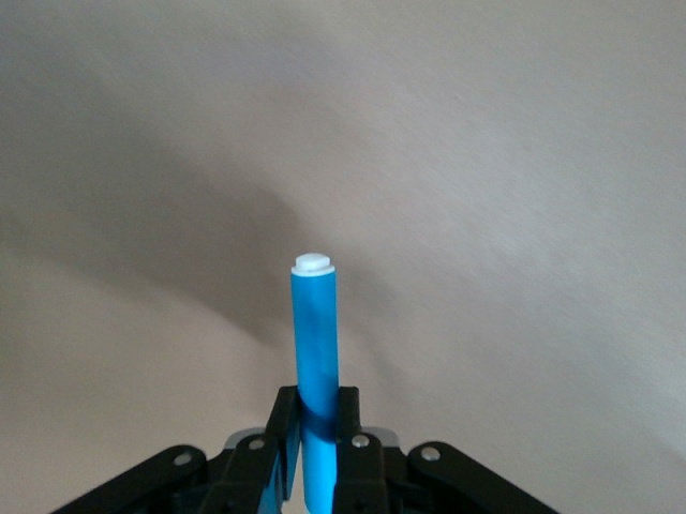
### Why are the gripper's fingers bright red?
They aren't red; the gripper's fingers are black.

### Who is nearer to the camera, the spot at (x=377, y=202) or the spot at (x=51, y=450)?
Out of the spot at (x=377, y=202) and the spot at (x=51, y=450), closest to the camera is the spot at (x=377, y=202).

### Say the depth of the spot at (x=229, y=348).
The camera sees the spot at (x=229, y=348) at a depth of 0.213 m.

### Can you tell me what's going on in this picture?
A black two-fingered gripper is holding a bright blue, marker-like cylinder with a white end upright in front of a plain, pale greyish surface with soft shadows.

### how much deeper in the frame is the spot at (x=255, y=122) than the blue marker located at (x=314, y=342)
Subtracting the depth of the blue marker located at (x=314, y=342) from that of the spot at (x=255, y=122) gives 0.041 m.

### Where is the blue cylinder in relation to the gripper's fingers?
Between the two fingers

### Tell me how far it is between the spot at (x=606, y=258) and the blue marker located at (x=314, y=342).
From the spot at (x=606, y=258) to the blue marker located at (x=314, y=342) it is 0.155 m.

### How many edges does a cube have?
Twelve edges

